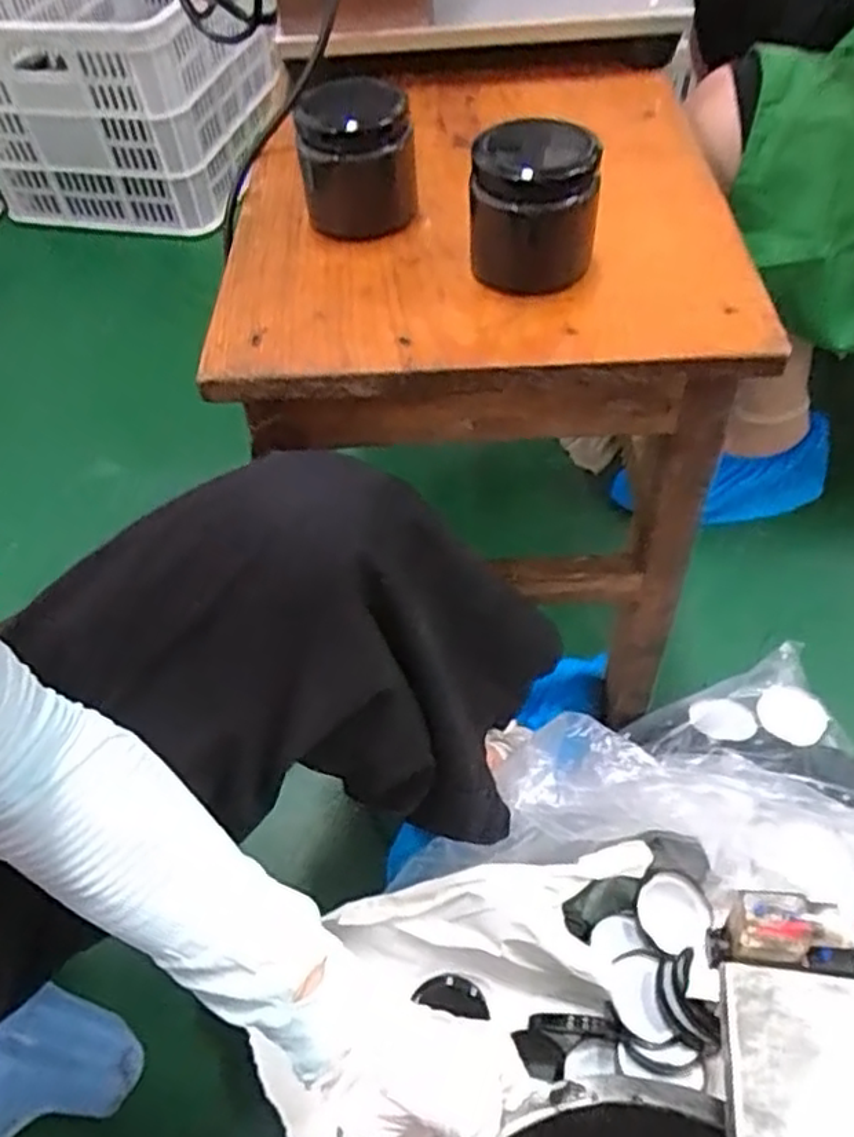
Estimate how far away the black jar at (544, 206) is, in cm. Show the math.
Endpoints: (533, 117), (533, 296)
Real size ≈ 9.6 cm
Size in pixels = 296 - 117 = 179 px
Focal length ≈ 810 px
Depth = focal length * real size / size in pixels = 810 * 9.6 / 179 = 43.4 cm
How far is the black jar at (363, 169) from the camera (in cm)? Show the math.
Endpoints: (356, 76), (354, 241)
Real size ≈ 9.7 cm
Size in pixels = sqrt((356 - 354)^2 + (241 - 76)^2) = 165 px
Depth = focal length * real size / size in pixels = 810 * 9.7 / 165 = 47.6 cm
